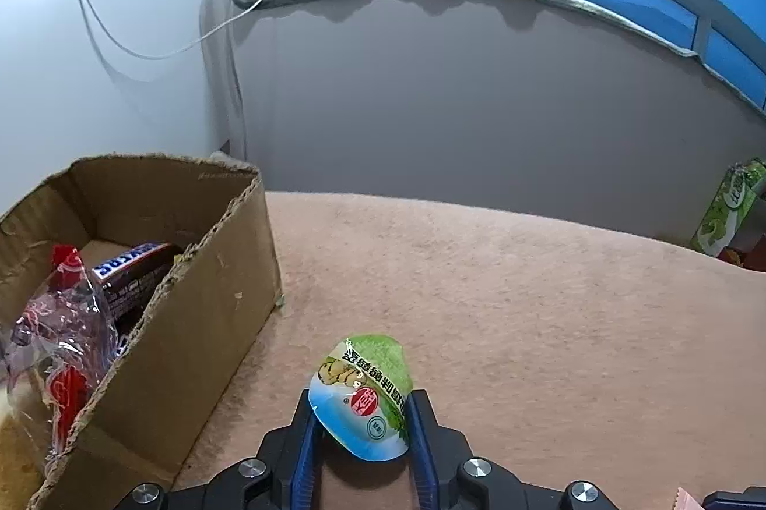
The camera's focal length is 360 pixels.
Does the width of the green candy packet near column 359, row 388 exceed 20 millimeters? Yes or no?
Yes.
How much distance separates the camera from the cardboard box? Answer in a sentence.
The estimated depth of the cardboard box from the camera is 79 millimeters.
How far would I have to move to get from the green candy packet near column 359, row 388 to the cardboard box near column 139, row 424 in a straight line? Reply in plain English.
Straight-line distance, the green candy packet near column 359, row 388 to the cardboard box near column 139, row 424: 66 millimeters.
